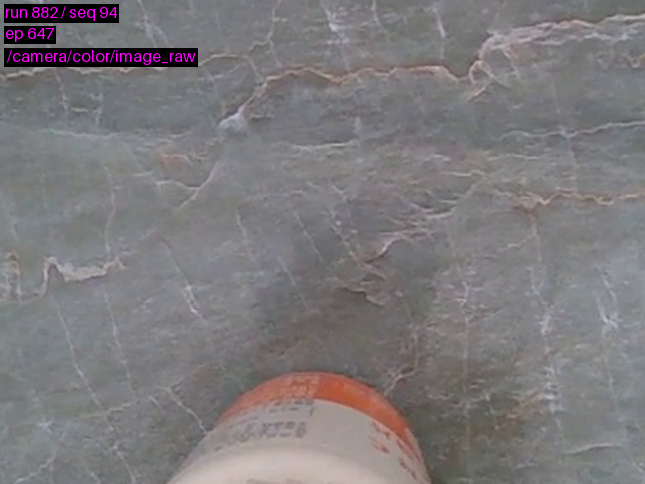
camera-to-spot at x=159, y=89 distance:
148 mm
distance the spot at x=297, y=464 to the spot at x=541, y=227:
82 mm
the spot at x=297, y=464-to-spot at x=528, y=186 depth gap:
62 mm
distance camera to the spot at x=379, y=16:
146 mm
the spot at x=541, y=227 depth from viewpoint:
144 mm
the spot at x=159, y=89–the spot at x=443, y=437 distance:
89 mm
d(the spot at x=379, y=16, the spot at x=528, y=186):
44 mm
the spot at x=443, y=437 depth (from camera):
144 mm
